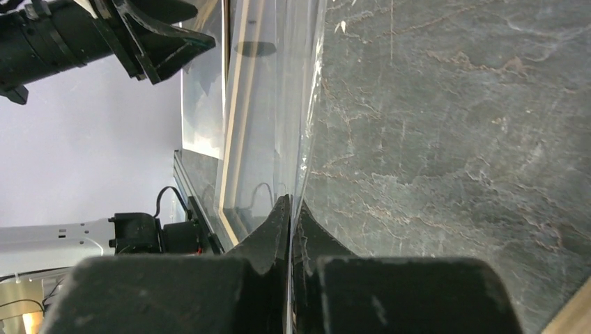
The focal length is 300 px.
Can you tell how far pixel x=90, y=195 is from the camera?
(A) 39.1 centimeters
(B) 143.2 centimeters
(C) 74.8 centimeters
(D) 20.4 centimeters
C

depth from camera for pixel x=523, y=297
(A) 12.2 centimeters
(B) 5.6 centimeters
A

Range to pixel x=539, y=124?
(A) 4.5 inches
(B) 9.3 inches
A

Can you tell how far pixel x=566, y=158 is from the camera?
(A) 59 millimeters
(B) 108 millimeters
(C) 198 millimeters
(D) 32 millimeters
B

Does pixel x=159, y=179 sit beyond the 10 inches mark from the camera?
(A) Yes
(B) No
A

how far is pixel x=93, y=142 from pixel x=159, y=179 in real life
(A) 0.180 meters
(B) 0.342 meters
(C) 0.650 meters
A

